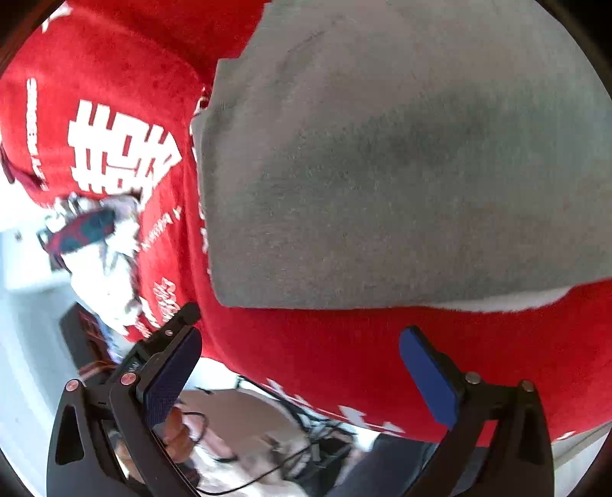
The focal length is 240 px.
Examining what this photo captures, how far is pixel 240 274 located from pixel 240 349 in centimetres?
12.1

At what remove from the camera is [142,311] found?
87.3 cm

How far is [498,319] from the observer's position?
0.080 meters

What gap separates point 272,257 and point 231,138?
0.417 feet

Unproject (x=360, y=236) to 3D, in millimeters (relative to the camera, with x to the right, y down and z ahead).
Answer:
(32, -13, 123)

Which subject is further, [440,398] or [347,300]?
[347,300]

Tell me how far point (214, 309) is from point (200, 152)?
201mm

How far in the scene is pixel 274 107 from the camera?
15.6 cm

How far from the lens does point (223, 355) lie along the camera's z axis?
1.146 ft

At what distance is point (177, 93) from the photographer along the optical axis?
0.278 meters

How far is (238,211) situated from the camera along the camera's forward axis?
0.197 meters

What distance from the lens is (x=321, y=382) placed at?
18.9cm

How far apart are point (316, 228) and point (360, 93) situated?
0.087 meters

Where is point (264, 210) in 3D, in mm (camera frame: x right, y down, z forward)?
(-27, -38, 174)

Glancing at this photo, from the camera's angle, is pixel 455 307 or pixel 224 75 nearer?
pixel 455 307

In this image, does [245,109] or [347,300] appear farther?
[245,109]

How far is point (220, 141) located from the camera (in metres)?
0.213

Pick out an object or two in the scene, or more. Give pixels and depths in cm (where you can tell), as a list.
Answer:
- grey garment [402,161]: 10.0 cm
- red blanket [344,344]
